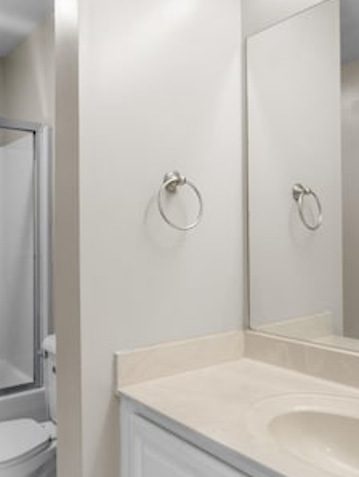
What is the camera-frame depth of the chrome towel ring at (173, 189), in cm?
131.9
